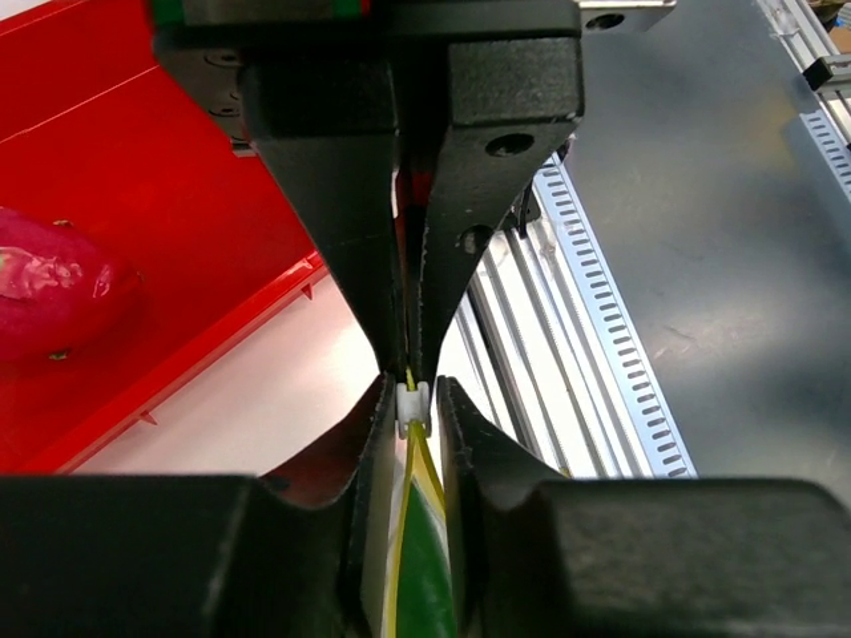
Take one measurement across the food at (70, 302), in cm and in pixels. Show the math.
Actual span ≈ 8.3 cm
Opposite edges: (70, 225), (70, 351)
Span in pixels = 351 - 225 = 126 px
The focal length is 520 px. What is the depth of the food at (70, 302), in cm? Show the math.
Distance from the camera = focal length * actual span / span in pixels = 520 * 8.3 / 126 = 34.3 cm
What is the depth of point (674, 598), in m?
0.029
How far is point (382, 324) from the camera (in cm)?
13.2
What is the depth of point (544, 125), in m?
0.079
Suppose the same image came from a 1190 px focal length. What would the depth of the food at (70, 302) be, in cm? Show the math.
Distance from the camera = focal length * actual span / span in pixels = 1190 * 8.3 / 126 = 78.4 cm
